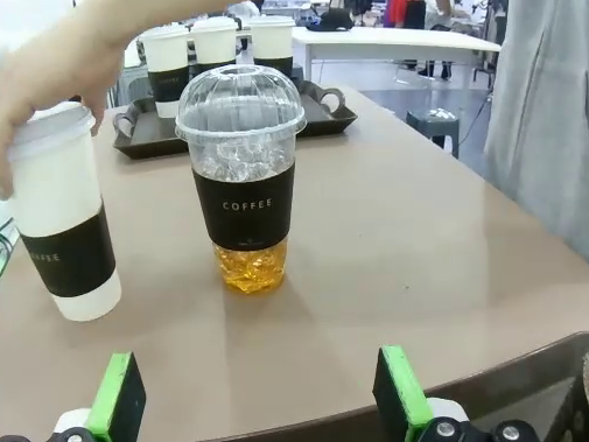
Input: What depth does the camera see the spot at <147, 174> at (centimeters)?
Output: Around 56.1 cm.
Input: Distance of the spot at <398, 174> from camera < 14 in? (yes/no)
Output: No.
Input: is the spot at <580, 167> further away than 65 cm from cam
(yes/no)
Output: No.
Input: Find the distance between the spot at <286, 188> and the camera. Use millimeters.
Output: About 302 mm.
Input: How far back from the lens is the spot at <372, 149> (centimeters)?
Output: I'd say 61.5 cm.
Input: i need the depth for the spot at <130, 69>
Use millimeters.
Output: Roughly 2065 mm.
